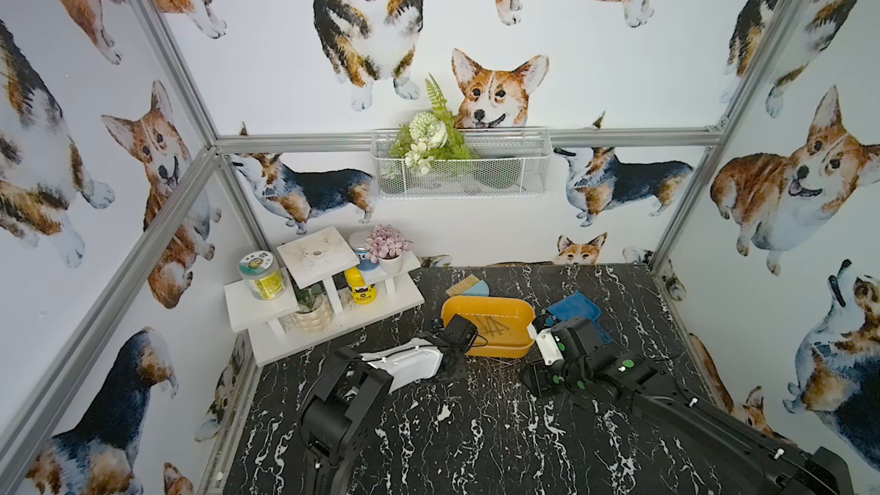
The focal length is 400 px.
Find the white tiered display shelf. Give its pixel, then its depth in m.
(335, 294), 1.058 m
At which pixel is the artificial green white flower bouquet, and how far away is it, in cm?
(431, 134), 79.2 cm
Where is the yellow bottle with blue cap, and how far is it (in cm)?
(363, 293), 109.6 cm
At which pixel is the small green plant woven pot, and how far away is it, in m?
(314, 312), 1.028 m
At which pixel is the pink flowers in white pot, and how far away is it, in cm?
(385, 246), 93.1 cm
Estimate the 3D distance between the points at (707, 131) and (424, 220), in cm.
72.8
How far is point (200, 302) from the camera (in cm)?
94.5
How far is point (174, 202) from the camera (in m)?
0.792
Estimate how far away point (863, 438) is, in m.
0.663
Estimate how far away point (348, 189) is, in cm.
106.3
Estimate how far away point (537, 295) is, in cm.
117.8
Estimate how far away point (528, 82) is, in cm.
87.6
